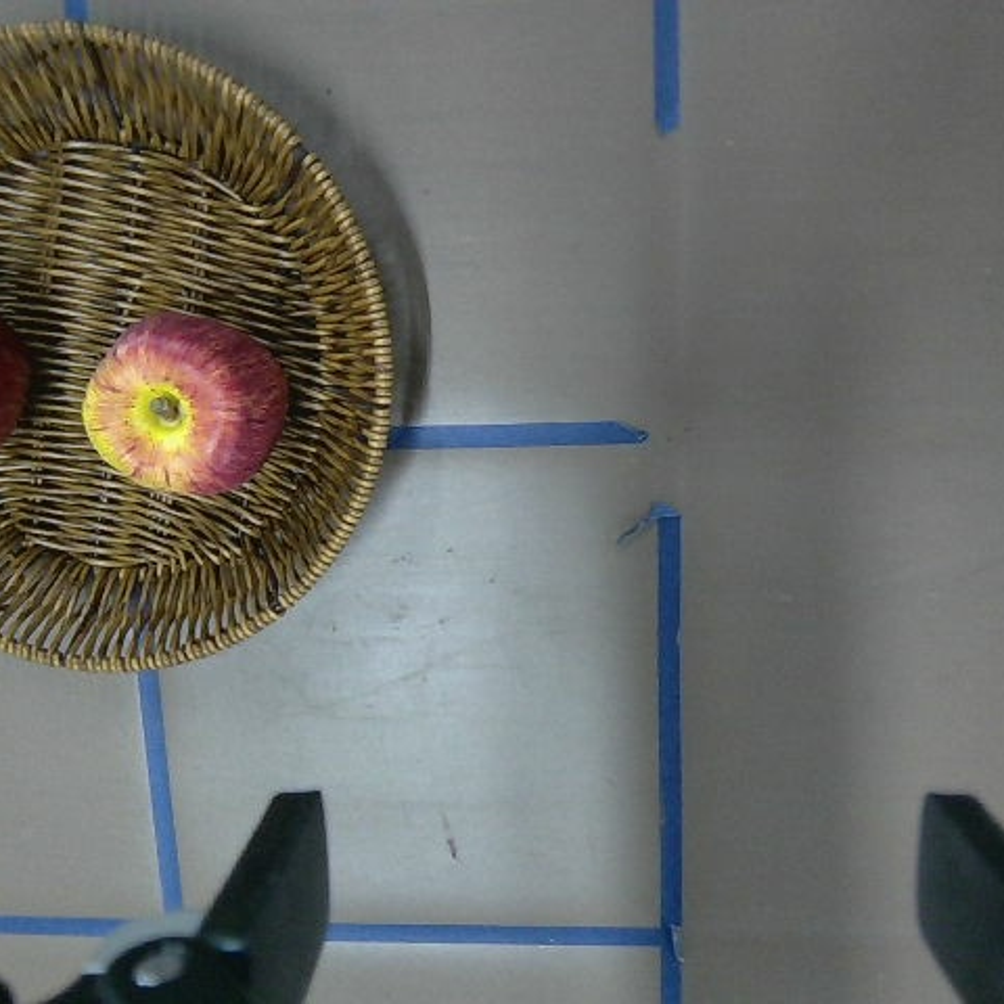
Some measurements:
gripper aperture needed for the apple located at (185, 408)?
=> Approximately 65 millimetres
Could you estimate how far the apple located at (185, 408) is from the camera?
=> Approximately 347 millimetres
